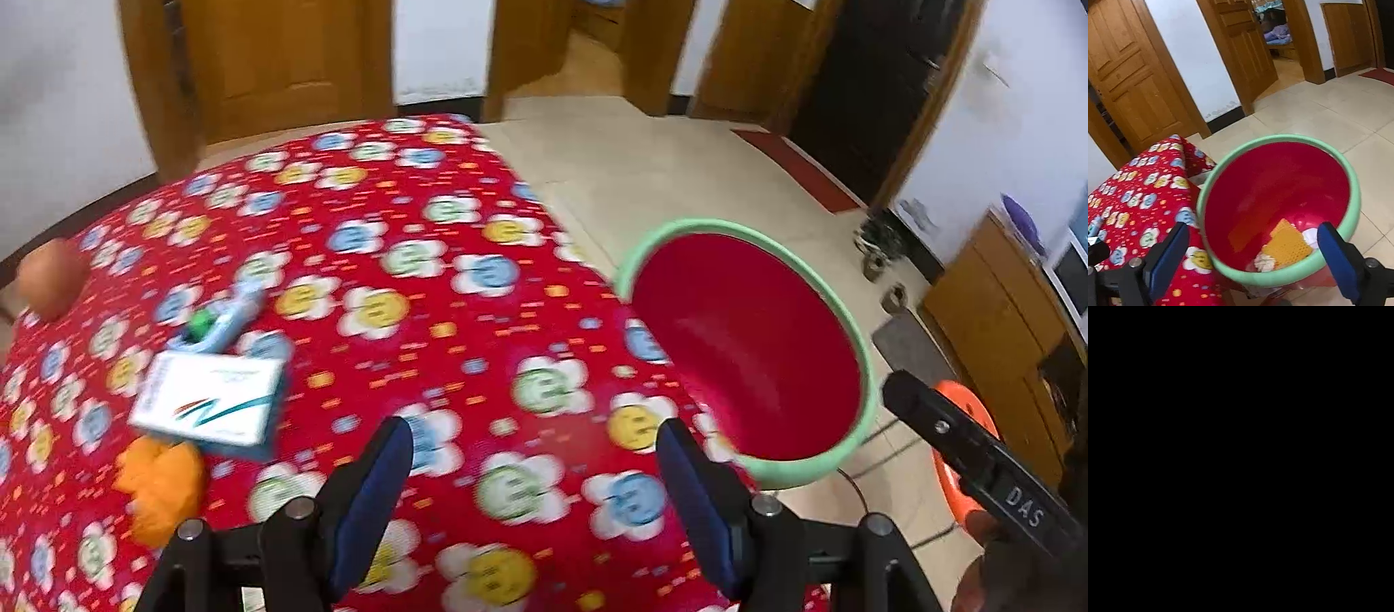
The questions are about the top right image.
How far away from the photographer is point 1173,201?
0.28 metres

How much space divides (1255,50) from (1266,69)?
0.29m

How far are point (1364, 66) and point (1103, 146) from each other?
9.845ft

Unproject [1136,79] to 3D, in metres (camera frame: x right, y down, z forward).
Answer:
(-0.983, -0.718, 1.491)

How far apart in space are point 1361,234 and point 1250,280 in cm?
64.9

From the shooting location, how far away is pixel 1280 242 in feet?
1.23

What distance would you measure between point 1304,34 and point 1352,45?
65.7 centimetres

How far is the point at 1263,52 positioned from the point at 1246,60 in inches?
14.05

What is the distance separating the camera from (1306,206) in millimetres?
413

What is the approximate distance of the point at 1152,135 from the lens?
71.70 inches

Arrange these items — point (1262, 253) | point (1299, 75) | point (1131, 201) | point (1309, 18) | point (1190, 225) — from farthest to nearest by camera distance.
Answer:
point (1299, 75), point (1309, 18), point (1262, 253), point (1131, 201), point (1190, 225)

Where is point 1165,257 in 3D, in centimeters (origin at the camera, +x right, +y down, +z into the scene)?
(-3.7, 4.8, 7.4)

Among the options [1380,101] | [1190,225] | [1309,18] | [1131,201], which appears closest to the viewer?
[1190,225]

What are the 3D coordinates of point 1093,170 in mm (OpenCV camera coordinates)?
(-1460, 119, 1439)

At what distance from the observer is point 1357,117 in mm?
1169

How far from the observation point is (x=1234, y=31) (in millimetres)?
1646

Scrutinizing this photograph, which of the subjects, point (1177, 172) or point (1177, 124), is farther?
point (1177, 124)

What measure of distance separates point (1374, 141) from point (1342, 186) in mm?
961

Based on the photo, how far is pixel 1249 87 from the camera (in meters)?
1.95

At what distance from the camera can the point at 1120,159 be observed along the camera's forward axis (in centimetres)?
157.4

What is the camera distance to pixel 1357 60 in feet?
5.80

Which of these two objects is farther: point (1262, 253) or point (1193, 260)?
point (1262, 253)

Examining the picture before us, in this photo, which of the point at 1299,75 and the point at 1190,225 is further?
the point at 1299,75
